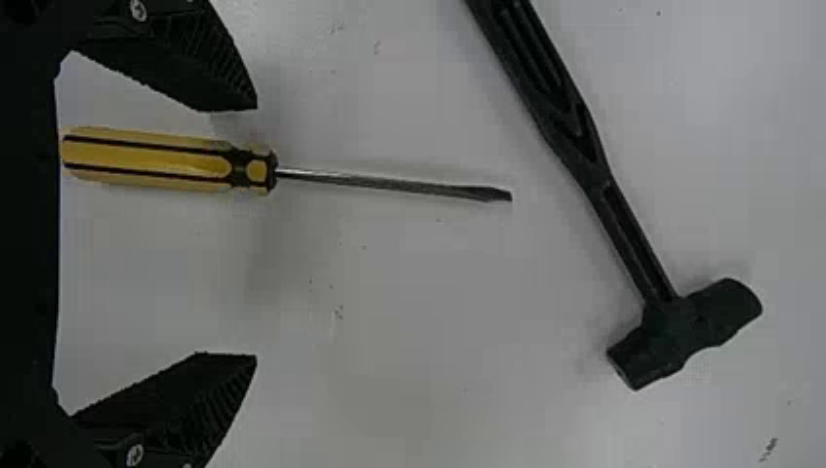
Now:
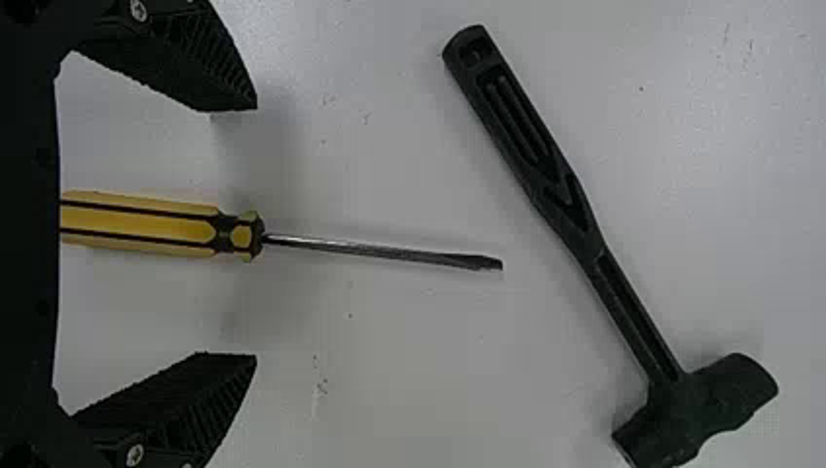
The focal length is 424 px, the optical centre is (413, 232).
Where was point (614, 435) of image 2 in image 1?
[609, 352]
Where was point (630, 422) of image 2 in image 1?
[624, 340]
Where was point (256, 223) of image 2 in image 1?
[270, 157]
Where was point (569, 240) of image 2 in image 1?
[577, 171]
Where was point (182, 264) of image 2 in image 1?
[198, 198]
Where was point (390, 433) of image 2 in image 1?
[403, 352]
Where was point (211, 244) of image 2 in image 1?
[227, 179]
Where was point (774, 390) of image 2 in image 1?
[758, 312]
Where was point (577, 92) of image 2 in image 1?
[592, 16]
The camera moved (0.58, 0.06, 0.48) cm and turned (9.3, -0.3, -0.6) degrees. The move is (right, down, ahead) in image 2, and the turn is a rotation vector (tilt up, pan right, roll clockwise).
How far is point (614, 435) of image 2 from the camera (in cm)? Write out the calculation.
In image 1: (609, 352)
Lens distortion: small
With the camera's turn undone = (609, 352) rotated by (-9.3, 0.3, 0.6) degrees = (622, 433)
Parallax in x = 622 - 614 = 8 px, too small to triangulate
Estimated depth ≈ 19.2 cm
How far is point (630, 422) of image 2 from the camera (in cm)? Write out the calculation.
In image 1: (624, 340)
Lens distortion: small
With the camera's turn undone = (624, 340) rotated by (-9.3, 0.3, 0.6) degrees = (638, 420)
Parallax in x = 638 - 630 = 8 px, too small to triangulate
Estimated depth ≈ 19.1 cm
